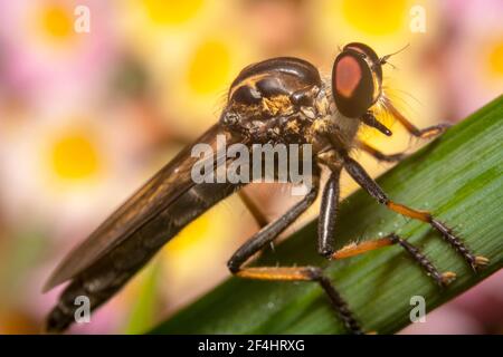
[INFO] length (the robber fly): 0.02 m
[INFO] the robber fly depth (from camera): 0.06 m
